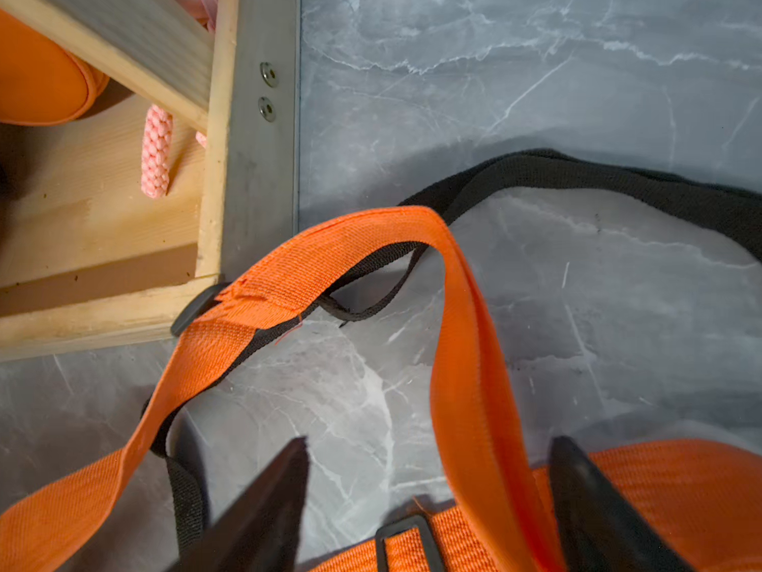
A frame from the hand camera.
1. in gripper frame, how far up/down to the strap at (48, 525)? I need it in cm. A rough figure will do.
Move the gripper 7 cm down.
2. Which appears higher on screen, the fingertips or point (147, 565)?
In the image, the fingertips appear higher than point (147, 565).
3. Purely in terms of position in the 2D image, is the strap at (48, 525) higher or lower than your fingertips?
The strap at (48, 525) is lower in the 2D image.
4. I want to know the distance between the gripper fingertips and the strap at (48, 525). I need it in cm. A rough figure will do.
Distance is 18 cm.
